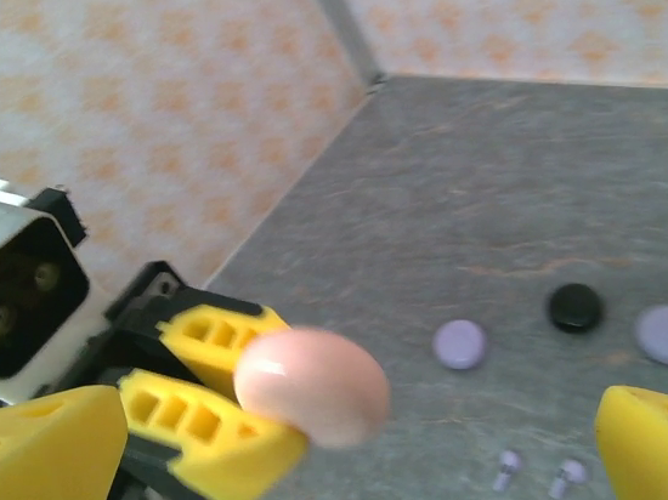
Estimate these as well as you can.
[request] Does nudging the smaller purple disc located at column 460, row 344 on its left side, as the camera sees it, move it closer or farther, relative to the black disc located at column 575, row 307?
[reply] closer
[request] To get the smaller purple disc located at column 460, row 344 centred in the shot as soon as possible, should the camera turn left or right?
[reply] right
